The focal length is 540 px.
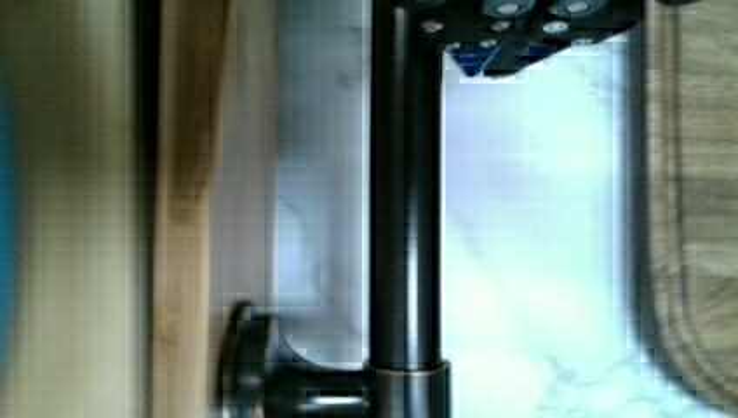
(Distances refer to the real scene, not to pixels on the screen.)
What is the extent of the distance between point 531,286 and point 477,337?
0.036 metres

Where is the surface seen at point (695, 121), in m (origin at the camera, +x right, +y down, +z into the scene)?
(0.154, -0.040, 0.261)

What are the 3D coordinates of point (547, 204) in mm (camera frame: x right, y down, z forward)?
(84, 1, 266)

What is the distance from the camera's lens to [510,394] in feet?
0.853

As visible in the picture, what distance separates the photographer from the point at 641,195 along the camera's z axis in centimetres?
26.6

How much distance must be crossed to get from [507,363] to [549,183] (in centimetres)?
9.0

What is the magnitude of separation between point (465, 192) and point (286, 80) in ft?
0.340

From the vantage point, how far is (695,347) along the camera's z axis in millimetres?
252

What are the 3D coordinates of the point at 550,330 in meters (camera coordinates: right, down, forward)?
(0.085, 0.062, 0.262)

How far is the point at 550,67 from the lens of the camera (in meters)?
0.271

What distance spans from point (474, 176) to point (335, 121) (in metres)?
0.074

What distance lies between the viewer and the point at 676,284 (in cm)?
25.4

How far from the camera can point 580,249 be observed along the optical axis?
26.5 centimetres

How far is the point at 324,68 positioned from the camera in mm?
265

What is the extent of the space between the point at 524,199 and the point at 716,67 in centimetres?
11.3

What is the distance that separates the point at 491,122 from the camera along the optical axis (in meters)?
0.268

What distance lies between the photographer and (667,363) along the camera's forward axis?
0.864 ft

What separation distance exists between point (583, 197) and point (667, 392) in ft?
0.338
